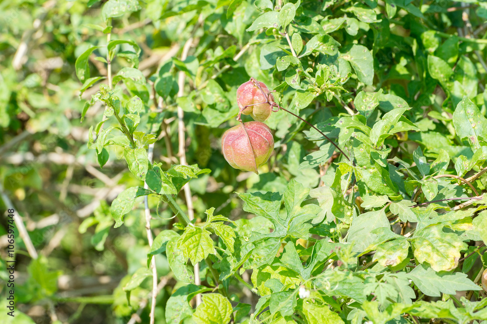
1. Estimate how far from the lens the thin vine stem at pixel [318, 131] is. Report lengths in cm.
Close to 29.0 cm.
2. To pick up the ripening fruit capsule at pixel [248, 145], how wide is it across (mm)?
Maybe 29 mm.
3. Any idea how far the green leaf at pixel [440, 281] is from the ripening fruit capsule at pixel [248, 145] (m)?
Just about 0.118 m.
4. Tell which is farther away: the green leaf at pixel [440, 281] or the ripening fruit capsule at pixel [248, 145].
The ripening fruit capsule sits farther back.
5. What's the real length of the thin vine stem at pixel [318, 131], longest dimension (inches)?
2.1 in or so.
